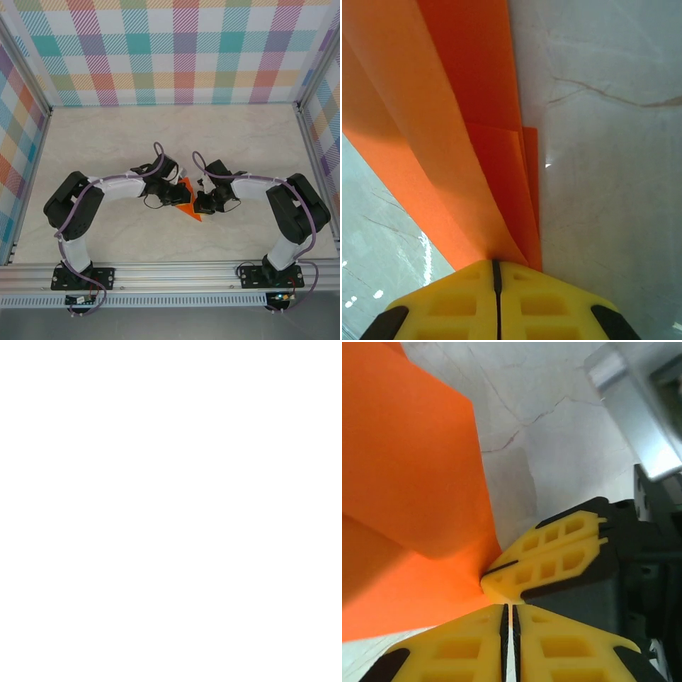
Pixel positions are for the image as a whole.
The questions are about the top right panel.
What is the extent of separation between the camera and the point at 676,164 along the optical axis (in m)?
0.053

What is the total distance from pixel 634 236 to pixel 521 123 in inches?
1.42

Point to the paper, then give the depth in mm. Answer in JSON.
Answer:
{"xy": [434, 134], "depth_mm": 80}

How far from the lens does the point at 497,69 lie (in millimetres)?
63

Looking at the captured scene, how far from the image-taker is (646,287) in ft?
0.219

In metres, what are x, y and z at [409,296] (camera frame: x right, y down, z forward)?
(-0.025, 0.031, 0.066)

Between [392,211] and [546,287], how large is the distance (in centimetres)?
7.6

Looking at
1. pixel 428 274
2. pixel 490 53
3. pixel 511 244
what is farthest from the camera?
pixel 428 274

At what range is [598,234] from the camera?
6.8 centimetres

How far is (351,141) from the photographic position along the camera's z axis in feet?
0.360

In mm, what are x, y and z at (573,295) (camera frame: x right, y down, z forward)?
(15, 31, 68)

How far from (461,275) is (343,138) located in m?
0.081

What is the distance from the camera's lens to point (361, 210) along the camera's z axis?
0.132m

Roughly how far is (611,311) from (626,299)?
12 millimetres

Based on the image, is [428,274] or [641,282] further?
[428,274]

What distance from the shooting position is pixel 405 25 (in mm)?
69

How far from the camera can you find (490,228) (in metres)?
0.084

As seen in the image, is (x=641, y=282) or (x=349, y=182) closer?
(x=641, y=282)
